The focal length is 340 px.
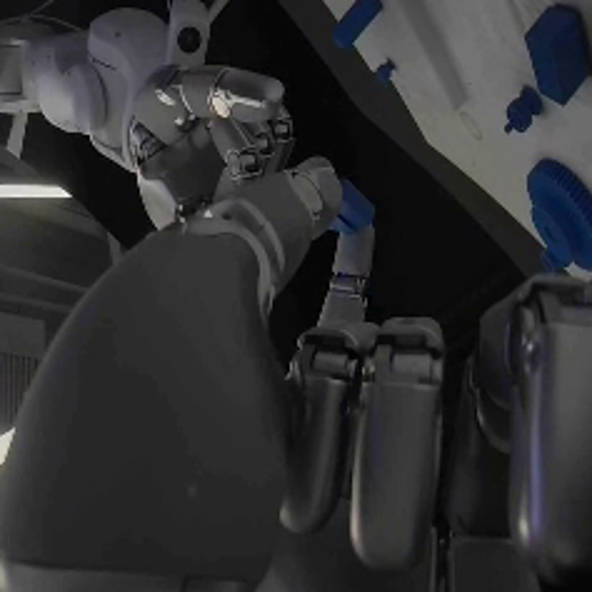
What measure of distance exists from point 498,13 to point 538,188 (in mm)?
94

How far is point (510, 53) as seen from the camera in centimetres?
12.3

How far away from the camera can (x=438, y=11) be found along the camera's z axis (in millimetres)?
165

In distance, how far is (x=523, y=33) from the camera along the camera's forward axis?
0.344 ft

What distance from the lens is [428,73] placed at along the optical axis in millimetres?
210

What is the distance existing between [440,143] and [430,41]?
0.177m

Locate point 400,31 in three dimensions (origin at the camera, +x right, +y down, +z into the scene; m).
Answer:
(0.075, -0.144, 0.199)

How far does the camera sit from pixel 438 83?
0.208m

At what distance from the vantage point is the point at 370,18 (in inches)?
7.78

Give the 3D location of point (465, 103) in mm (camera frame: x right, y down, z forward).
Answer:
(130, -114, 222)

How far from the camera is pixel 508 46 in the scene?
12.1 centimetres

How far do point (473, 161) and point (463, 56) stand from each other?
0.133 meters

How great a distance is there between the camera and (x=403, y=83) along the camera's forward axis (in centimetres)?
27.0

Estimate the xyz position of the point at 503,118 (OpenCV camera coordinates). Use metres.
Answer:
(0.136, -0.089, 0.185)

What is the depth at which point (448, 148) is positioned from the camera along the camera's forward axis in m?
0.335

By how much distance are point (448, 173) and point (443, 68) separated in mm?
247
